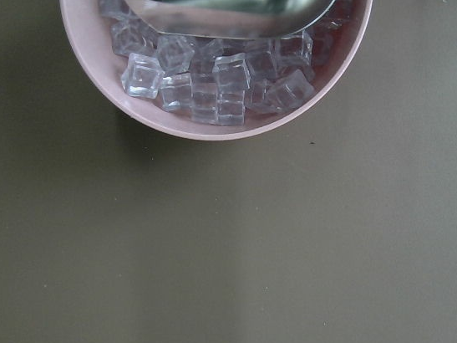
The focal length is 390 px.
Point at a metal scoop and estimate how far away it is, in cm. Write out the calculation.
Location: (237, 8)
Edge pixels: (132, 9), (327, 9)
Size in the image = 327 - 132 = 195 px
True size ≈ 13.1 cm
Distance = focal length * true size / size in the image = 390 * 13.1 / 195 = 26.2 cm
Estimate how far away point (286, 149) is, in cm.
33.8
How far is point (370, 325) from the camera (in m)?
0.34
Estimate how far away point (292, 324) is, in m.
0.34
